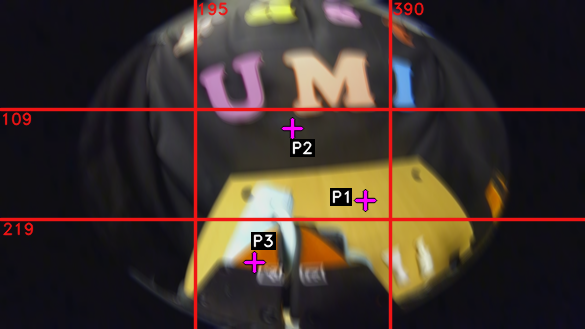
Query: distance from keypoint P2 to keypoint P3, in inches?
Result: 22 inches
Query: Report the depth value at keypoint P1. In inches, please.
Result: 18 inches
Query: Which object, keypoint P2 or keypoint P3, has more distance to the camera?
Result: Keypoint P2
